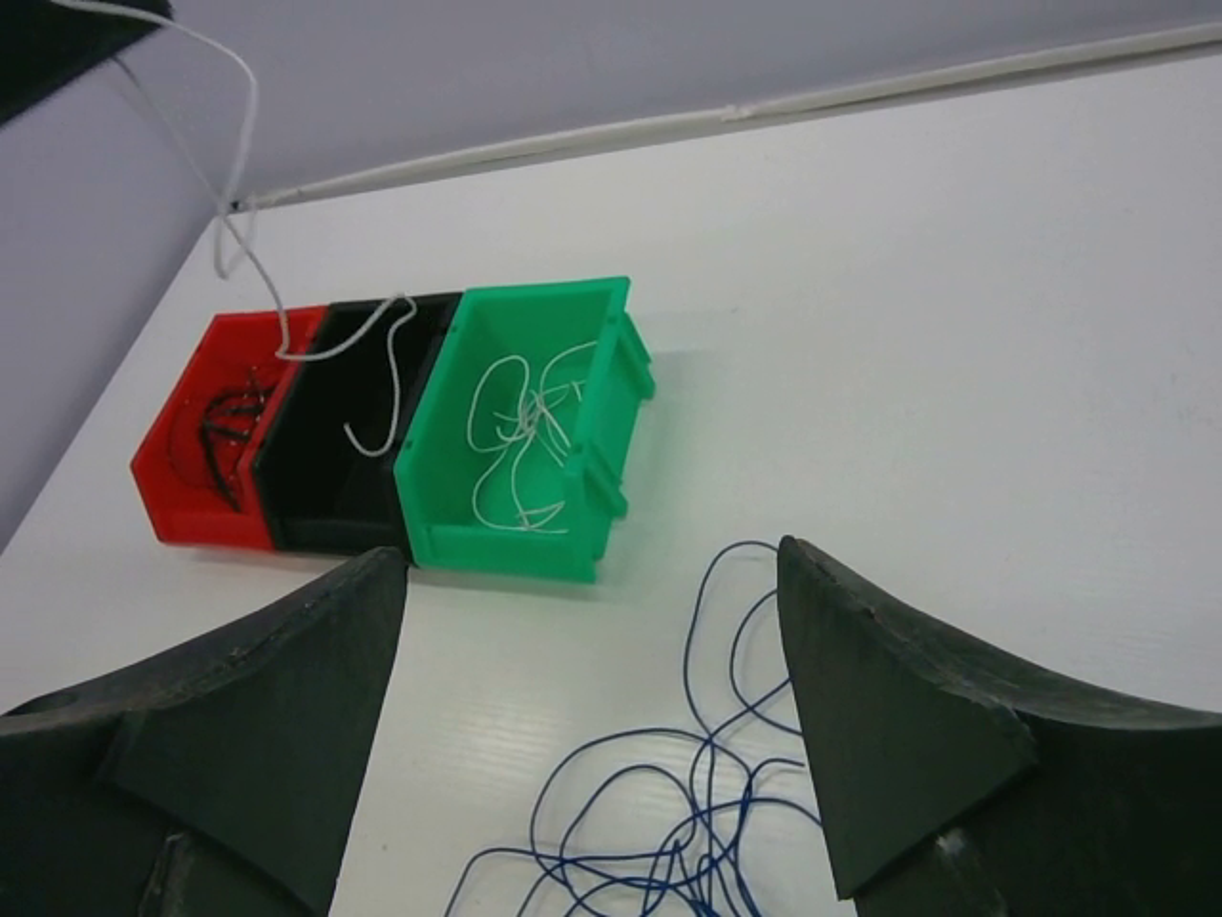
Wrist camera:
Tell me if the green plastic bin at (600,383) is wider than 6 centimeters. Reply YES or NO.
YES
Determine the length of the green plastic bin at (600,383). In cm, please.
~18.6 centimeters
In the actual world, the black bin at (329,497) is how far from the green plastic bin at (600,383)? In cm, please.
~25.4 centimeters
